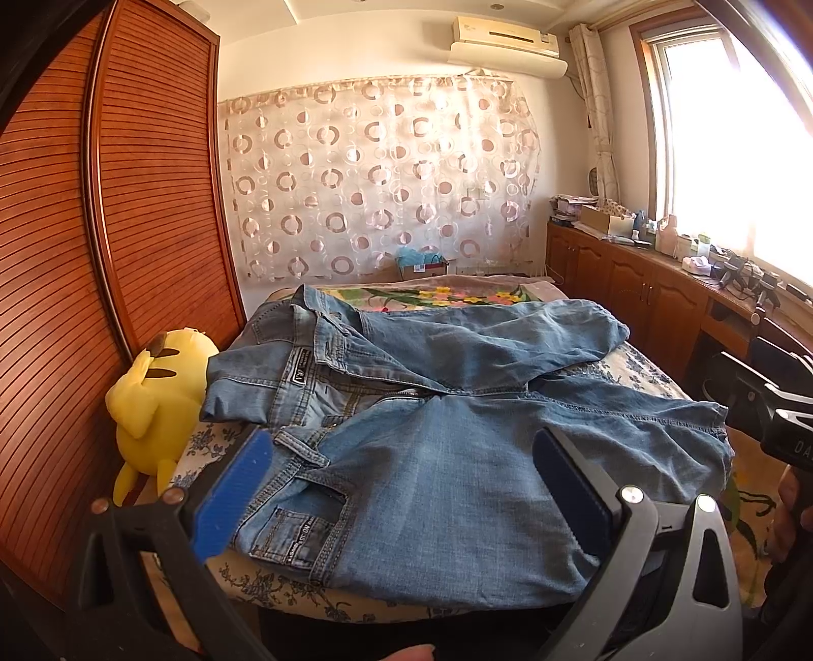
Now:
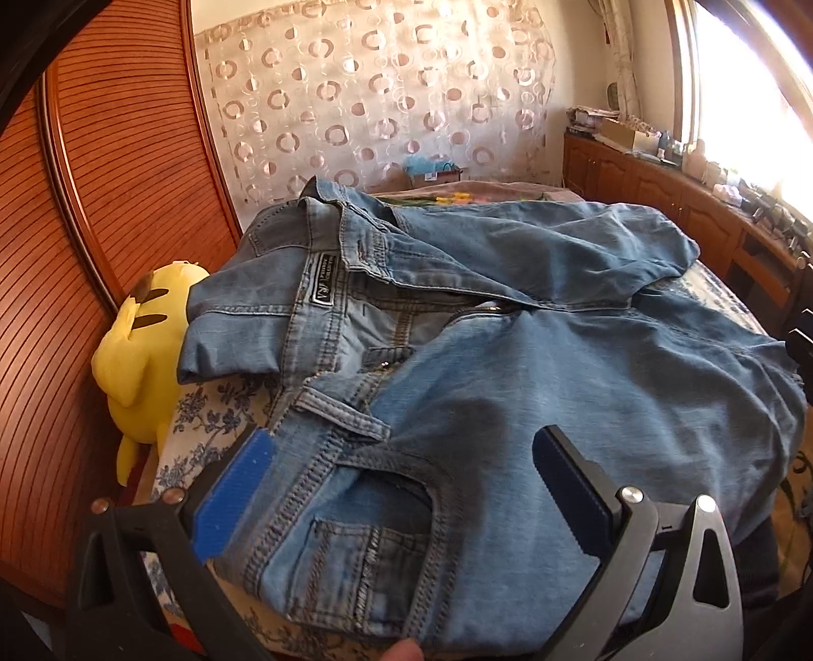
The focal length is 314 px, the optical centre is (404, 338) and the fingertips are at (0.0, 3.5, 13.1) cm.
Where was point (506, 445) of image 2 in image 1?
[391, 472]
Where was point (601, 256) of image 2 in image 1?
[510, 352]
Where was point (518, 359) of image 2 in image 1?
[416, 426]
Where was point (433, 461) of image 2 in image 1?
[352, 481]
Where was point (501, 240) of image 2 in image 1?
[435, 342]
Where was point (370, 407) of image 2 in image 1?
[318, 447]
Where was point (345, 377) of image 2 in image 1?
[306, 428]
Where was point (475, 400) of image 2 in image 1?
[381, 447]
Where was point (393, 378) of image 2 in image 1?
[334, 431]
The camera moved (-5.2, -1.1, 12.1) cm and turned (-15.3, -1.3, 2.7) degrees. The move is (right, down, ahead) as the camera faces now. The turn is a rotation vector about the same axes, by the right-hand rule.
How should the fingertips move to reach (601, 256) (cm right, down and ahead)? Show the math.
Match in image 1: (510, 352)
Lens distortion: too large to triangulate
Estimated depth ≈ 26.6 cm
Right of the camera ≈ 20.1 cm
Down from the camera ≈ -8.3 cm
Offset = (right, down, depth) − fingertips = (20.1, -8.3, 26.6) − (0.0, 3.5, 13.1) = (20.1, -11.8, 13.5) cm
Between the fingers? no
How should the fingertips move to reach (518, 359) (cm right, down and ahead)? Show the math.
Match in image 1: (416, 426)
Lens distortion: small
Corrected for the turn = (416, 426) rotated by (15.3, 1.3, -2.7) degrees = (425, 339)
Disparity in x = 425 − 518 = -93 px
Pixels from centre = 425 − 404 = 21 px
Depth = (focal length × move right − pixels from centre × move ahead) ÷ disparity = (314 × (-5.2) − 21 × 12.1) ÷ (-93) = (-1632.8 − 254.1) ÷ (-93) = -1886.9 ÷ (-93) = 20.3 cm
Right of the camera ≈ 7.7 cm
Down from the camera ≈ 1.4 cm
Offset = (right, down, depth) − fingertips = (7.7, 1.4, 20.3) − (0.0, 3.5, 13.1) = (7.7, -2.1, 7.2) cm
Between the fingers? no
